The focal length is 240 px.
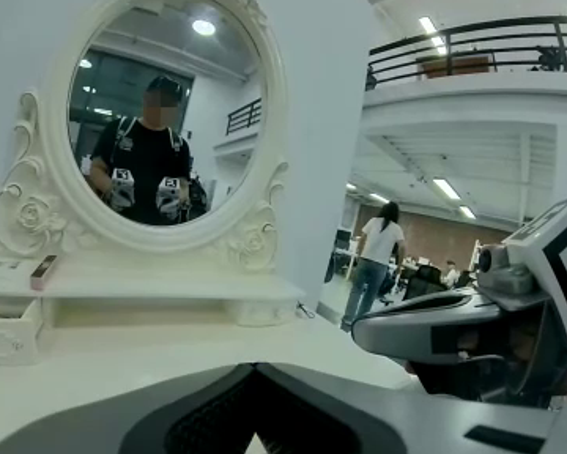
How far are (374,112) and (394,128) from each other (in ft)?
1.14

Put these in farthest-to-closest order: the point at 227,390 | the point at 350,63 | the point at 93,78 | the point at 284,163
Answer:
the point at 350,63
the point at 284,163
the point at 93,78
the point at 227,390

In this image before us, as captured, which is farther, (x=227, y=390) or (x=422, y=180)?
(x=422, y=180)

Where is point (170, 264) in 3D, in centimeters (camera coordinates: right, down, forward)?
(-25.6, 8.2, 49.7)

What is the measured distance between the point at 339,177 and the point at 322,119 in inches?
8.46

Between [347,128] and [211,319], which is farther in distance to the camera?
[347,128]

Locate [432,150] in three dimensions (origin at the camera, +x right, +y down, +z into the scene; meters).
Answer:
(2.288, -1.190, 3.406)

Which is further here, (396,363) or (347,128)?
(347,128)

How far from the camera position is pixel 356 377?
0.42m

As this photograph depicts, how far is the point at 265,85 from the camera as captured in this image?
0.59m

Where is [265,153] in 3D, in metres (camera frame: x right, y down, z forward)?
(-0.044, -0.192, 0.613)

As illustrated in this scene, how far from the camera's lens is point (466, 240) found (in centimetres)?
418.0

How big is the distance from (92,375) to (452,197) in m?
5.26

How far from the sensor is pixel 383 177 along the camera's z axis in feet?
13.91

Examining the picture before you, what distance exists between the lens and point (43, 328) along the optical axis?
26.2 centimetres

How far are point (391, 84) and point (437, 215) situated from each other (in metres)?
2.82

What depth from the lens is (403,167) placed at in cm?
388.7

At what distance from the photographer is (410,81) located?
2.73 m

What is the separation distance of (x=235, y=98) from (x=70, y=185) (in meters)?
0.43

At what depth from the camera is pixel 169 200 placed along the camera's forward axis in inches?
19.70

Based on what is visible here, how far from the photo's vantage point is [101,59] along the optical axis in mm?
354

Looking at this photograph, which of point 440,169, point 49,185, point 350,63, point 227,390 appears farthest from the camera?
point 440,169

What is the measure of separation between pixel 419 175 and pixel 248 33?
4.32 m
